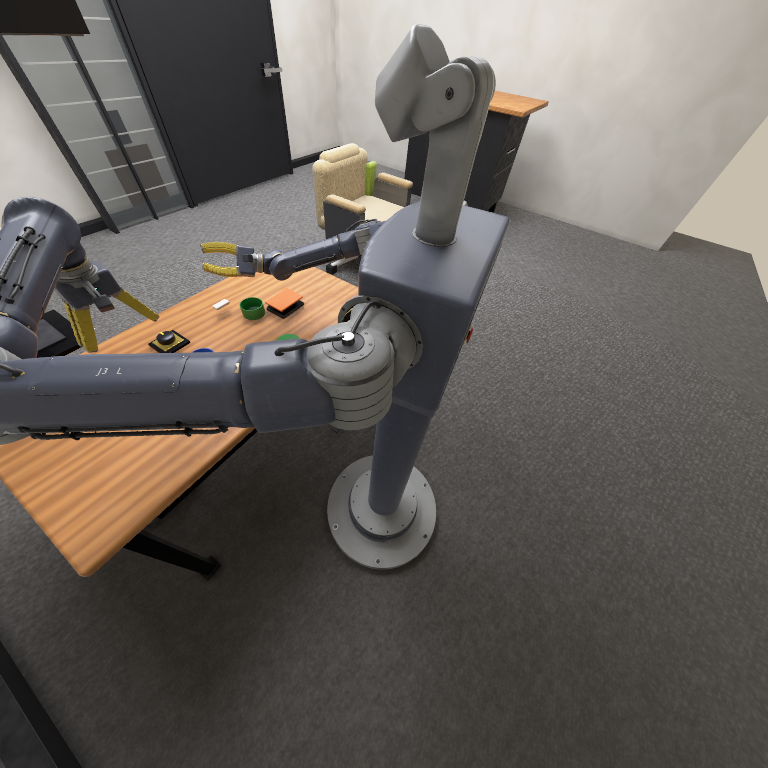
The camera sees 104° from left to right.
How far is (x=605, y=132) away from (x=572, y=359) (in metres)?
2.88

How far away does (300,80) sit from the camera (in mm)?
3974

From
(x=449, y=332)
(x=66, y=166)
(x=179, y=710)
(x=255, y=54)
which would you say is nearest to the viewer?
(x=449, y=332)

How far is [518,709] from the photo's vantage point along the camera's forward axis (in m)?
1.12

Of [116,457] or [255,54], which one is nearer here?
[116,457]

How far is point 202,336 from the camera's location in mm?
1160

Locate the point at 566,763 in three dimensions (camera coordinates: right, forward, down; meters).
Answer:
(0.634, 1.047, 1.319)

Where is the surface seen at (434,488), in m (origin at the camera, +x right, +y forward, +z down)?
(0.271, 1.615, 0.560)

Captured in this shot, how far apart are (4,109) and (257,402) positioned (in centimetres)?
387.6

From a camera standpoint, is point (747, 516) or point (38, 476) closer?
point (38, 476)

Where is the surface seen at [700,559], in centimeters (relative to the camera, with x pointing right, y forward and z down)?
(157.3, 149.7, 87.2)

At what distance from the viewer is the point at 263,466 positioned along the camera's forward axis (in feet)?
5.30

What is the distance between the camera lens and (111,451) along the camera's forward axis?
2.803 ft

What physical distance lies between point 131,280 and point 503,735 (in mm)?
3597

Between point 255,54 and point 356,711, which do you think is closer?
point 356,711

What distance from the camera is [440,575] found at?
1367 mm

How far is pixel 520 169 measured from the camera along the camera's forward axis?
3882mm

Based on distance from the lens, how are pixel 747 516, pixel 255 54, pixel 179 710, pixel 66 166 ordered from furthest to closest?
pixel 255 54, pixel 66 166, pixel 747 516, pixel 179 710

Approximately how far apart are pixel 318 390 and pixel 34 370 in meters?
0.32

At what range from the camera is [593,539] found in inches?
59.70

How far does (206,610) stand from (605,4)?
543.8 cm

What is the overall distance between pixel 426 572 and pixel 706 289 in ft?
13.47

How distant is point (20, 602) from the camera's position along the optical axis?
1.20m
